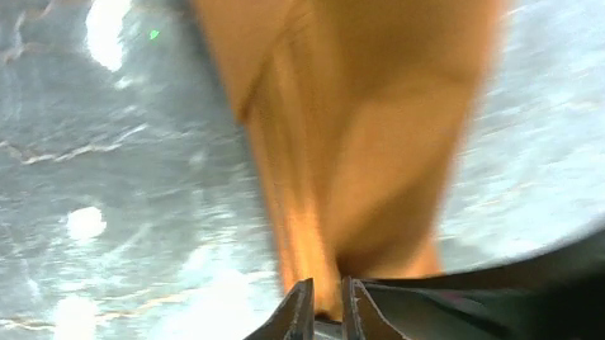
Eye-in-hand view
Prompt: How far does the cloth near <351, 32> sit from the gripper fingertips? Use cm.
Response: Estimated at 8.6 cm.

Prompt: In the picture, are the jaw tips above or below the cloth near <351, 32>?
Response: In the picture, the jaw tips are below the cloth near <351, 32>.

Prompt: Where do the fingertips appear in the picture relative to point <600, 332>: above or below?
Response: In the picture, the fingertips are above point <600, 332>.

